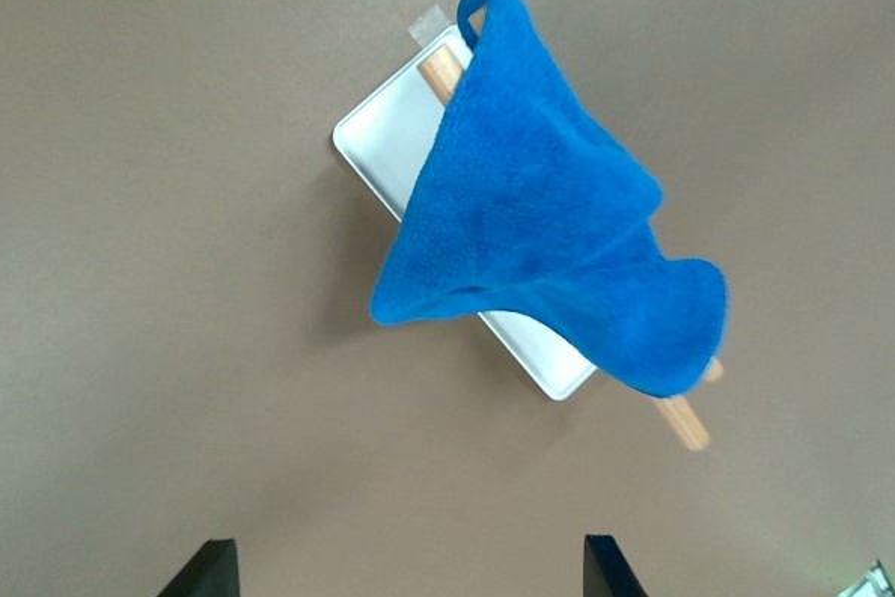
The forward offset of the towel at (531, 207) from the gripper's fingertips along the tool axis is 3.1 inches.
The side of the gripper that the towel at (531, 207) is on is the right.
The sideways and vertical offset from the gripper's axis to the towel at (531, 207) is 1.7 inches right and 4.1 inches up.
